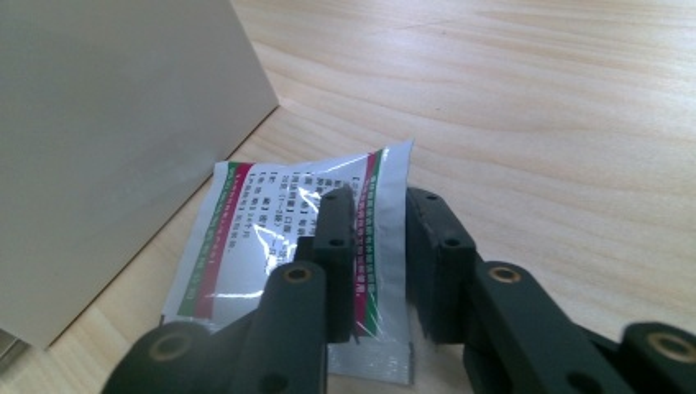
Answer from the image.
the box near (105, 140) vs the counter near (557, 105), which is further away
the counter
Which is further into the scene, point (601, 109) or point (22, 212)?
point (601, 109)
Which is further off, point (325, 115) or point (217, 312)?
point (325, 115)
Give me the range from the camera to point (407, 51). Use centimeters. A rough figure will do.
~16 centimeters
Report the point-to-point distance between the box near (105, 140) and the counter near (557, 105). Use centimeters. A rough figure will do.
~15 centimeters
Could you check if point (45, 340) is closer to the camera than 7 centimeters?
nope
